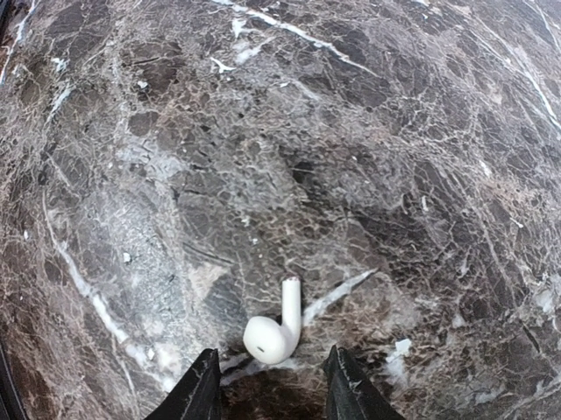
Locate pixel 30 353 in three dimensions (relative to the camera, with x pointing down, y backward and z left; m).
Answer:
(0.070, -0.102, 0.119)

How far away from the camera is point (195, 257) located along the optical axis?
0.371 feet

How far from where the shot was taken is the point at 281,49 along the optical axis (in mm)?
146

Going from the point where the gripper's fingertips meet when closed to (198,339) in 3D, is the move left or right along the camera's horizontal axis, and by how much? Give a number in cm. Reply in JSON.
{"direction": "left", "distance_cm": 2.8}

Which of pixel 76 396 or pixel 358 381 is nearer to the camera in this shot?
pixel 358 381

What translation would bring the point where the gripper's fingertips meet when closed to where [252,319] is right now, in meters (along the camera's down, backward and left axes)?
(-0.014, -0.006, 0.007)

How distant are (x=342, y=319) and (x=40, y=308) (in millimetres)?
137

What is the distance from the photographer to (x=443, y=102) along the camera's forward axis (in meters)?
0.128

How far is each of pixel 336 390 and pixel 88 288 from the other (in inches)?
4.25

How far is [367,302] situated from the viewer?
102 mm

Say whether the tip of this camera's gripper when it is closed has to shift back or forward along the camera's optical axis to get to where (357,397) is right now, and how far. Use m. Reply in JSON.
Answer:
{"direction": "back", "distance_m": 0.030}

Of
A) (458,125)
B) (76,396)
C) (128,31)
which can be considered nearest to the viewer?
(76,396)

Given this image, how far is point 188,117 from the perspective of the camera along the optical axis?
13.5 cm

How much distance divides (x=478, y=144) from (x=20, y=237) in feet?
0.788

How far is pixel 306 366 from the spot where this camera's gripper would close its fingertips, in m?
0.013

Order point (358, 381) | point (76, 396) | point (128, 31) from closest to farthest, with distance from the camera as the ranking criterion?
point (358, 381), point (76, 396), point (128, 31)

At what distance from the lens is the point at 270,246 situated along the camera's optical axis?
0.112 metres

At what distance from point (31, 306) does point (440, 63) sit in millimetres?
251

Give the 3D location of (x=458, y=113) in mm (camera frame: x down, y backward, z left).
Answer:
(-49, -125, -93)

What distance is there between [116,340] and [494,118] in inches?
8.21

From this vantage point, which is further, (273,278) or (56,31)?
(56,31)

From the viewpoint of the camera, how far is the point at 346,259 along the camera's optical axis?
0.108 m

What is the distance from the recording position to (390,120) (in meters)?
0.126

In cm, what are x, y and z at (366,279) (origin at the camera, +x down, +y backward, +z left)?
(2.5, -10.5, -3.5)

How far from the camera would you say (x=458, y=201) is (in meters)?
0.111

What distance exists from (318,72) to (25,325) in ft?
0.642

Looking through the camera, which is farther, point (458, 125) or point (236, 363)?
point (458, 125)
